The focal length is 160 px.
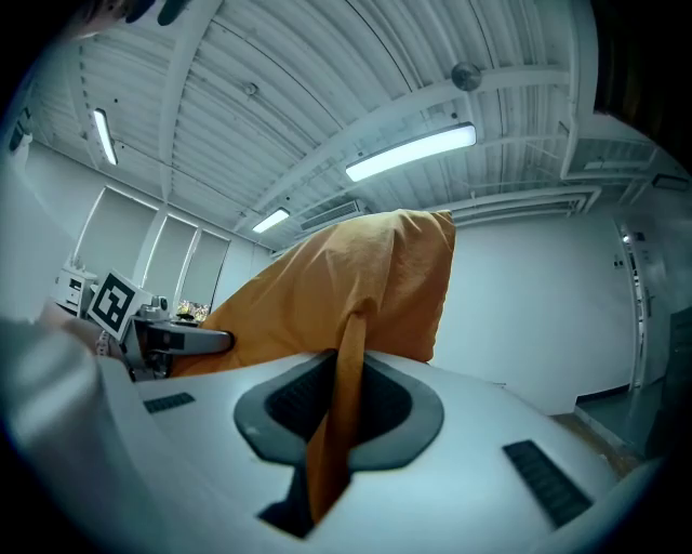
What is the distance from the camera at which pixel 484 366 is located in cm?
127.7

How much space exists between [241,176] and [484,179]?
10.847 ft

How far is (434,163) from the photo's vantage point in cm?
151.6

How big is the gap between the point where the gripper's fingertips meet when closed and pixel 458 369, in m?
2.123

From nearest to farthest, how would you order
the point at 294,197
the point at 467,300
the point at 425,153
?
the point at 425,153 < the point at 467,300 < the point at 294,197

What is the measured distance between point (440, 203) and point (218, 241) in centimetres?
465.4

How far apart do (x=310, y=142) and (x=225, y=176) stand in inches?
61.28

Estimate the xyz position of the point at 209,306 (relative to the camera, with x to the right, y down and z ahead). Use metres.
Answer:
(-3.103, 0.836, 3.050)

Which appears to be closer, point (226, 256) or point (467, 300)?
point (467, 300)

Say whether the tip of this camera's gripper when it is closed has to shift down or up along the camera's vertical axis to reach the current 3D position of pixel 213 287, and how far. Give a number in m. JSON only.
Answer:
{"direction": "down", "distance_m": 0.346}

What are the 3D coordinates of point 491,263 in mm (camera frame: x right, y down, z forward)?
(1756, -80, 1580)

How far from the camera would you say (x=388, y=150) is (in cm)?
116.8

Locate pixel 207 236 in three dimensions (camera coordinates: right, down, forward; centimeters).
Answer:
(-329.5, -80.3, 317.4)

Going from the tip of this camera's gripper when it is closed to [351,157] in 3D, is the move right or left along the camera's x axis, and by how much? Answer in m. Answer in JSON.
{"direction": "right", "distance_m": 0.082}

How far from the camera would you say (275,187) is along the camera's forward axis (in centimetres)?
206.1

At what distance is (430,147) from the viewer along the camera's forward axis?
3.433 ft

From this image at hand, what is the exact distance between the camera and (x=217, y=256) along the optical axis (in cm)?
333.3

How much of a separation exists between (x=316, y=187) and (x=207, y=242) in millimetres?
3062

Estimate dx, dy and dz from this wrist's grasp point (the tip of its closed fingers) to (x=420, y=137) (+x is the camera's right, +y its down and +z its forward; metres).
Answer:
(0.590, -1.086, 0.898)

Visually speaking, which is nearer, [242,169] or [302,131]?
[302,131]

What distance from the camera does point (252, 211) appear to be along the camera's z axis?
2562 mm

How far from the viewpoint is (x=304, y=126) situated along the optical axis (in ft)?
4.335

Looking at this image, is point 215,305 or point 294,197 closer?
point 294,197

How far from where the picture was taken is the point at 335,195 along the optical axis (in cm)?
202.1

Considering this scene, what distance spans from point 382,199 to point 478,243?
145.1 cm

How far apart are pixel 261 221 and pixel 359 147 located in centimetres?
211.6

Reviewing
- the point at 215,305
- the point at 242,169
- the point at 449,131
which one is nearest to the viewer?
the point at 449,131
